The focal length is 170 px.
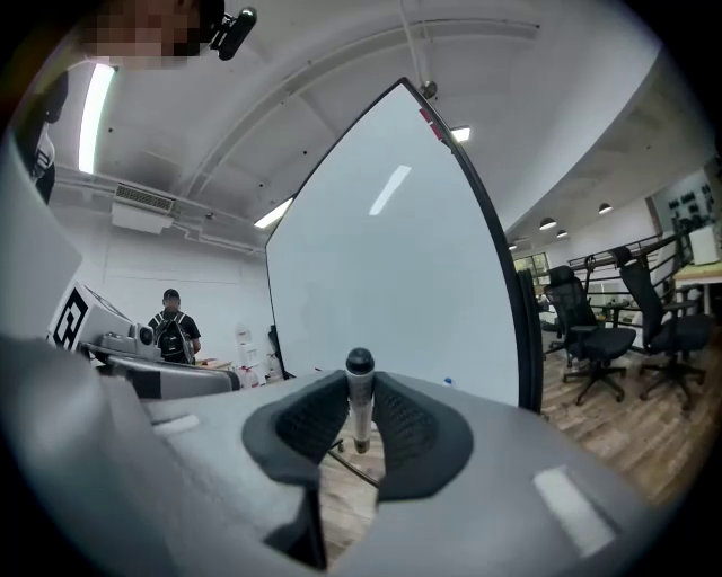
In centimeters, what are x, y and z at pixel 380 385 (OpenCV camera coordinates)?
(1.2, 6.1, 9.5)

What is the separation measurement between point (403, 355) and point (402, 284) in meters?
0.161

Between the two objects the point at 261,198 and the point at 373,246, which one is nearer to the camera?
the point at 373,246

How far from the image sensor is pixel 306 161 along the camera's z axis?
2.501 meters

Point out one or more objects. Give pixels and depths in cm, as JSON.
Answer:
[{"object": "marker", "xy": [358, 376], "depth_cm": 9.7}]

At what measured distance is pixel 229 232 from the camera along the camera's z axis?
2984 mm

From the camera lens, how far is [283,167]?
2485 mm

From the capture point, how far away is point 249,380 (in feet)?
7.653

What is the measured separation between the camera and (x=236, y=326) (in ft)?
9.961

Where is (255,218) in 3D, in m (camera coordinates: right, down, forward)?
(-2.572, -1.685, 3.551)

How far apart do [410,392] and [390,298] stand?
0.305 metres

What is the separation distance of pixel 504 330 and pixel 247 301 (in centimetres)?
428.0

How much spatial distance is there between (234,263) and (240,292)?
0.705 m

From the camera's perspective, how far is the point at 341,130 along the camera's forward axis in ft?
6.683

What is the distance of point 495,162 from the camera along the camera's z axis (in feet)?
7.263

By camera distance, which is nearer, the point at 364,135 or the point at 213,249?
the point at 364,135

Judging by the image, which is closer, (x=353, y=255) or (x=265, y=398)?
(x=265, y=398)

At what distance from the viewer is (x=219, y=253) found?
3.078 meters
